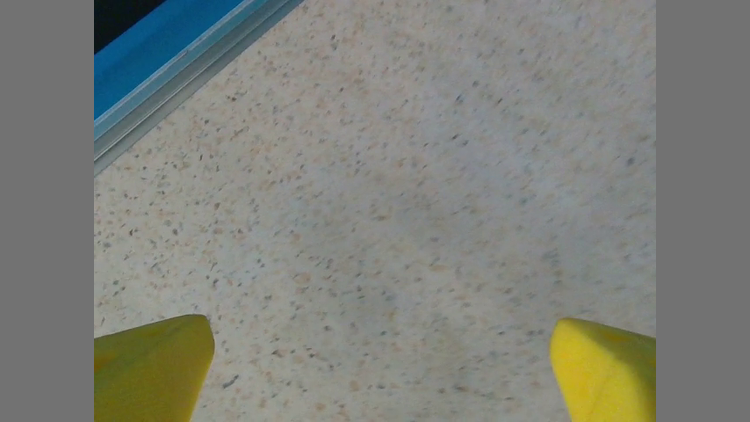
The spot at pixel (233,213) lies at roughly 18.2cm from the camera.
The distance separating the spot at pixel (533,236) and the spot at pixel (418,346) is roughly 8.3cm.
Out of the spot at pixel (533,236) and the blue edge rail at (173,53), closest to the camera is the spot at pixel (533,236).
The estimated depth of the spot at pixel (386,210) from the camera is 18.3cm.
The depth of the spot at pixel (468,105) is 20.3cm.
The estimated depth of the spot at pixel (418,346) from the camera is 16.4cm.
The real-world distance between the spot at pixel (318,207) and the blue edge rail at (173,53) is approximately 14.8cm.
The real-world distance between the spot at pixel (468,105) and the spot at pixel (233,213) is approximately 14.8cm.
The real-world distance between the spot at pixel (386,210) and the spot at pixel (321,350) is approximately 7.7cm.
